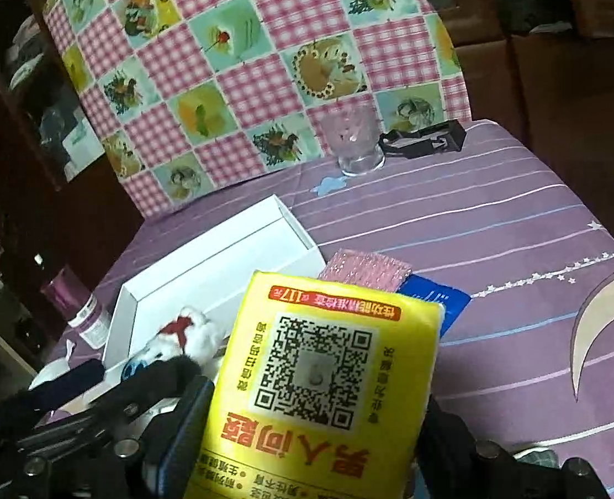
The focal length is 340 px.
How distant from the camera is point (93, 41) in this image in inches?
19.30

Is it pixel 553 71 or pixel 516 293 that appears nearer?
pixel 516 293

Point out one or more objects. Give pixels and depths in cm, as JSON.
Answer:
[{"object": "yellow packet", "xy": [310, 423], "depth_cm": 8.7}, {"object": "desk", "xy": [530, 241], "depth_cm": 26.4}]

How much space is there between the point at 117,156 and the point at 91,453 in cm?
74.9

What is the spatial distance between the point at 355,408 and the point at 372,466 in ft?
0.058

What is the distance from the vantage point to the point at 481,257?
0.902ft

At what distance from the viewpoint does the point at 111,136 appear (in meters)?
0.647

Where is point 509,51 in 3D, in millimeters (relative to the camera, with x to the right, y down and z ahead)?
(362, -376, 458)

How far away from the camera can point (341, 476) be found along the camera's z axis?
0.078 m

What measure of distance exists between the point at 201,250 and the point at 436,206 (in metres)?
0.312

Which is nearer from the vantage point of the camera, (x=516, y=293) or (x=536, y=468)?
(x=536, y=468)

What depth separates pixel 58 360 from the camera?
0.442 m

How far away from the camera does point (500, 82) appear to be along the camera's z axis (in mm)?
502

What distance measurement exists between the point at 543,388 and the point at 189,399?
7.91 inches

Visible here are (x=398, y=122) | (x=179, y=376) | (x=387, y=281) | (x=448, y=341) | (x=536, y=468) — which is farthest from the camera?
(x=398, y=122)

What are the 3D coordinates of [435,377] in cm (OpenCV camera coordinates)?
(8.7, 8.3, 20.4)

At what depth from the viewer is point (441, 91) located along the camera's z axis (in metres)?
0.526

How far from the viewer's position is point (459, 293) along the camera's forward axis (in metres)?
0.253
